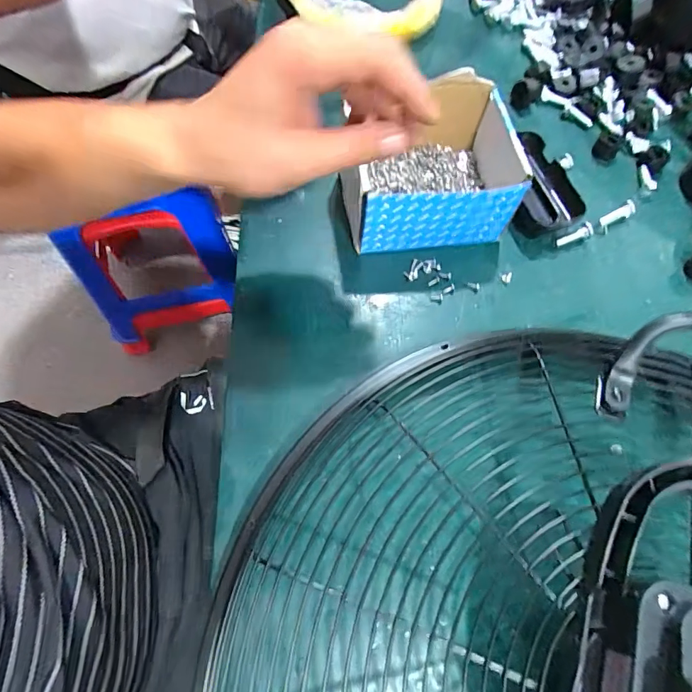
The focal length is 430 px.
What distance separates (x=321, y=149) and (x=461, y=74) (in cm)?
18.9

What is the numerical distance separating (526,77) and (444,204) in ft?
0.743

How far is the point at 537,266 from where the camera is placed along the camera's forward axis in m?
0.375

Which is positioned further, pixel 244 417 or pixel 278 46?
pixel 244 417

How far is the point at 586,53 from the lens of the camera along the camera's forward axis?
0.451 meters

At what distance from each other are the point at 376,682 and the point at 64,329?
1234 mm

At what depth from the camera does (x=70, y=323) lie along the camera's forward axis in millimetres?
1170

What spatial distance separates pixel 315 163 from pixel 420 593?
27.0 cm

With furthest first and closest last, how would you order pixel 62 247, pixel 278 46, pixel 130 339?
pixel 130 339 > pixel 62 247 > pixel 278 46

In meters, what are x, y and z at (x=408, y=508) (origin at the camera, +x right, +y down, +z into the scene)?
(0.042, 0.110, 0.288)

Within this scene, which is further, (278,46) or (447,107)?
(447,107)

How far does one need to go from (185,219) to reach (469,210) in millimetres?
615

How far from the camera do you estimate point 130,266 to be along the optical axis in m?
1.183

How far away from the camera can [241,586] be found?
268 mm

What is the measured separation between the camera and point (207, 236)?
87.1 centimetres

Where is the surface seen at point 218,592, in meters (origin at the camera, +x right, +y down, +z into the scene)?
(-0.079, 0.154, 0.266)

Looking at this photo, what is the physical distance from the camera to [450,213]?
1.079 feet

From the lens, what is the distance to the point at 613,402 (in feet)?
0.799

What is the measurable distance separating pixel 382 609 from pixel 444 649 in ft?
0.141

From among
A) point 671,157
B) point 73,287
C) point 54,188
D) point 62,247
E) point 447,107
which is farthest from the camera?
point 73,287

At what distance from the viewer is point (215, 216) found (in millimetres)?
870

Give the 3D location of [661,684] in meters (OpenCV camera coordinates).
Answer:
(0.125, 0.134, 0.169)
